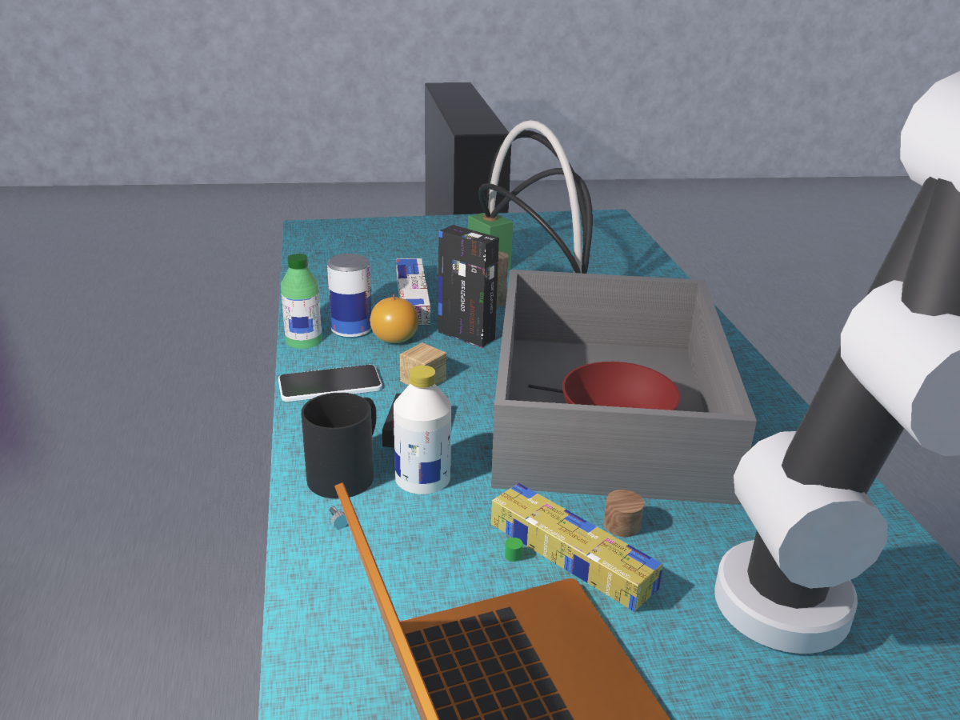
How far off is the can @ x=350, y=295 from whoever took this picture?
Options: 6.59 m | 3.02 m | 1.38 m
1.38 m
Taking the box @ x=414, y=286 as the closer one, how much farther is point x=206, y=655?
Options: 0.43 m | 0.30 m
0.30 m
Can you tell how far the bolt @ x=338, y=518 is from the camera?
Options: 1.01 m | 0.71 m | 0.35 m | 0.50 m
1.01 m
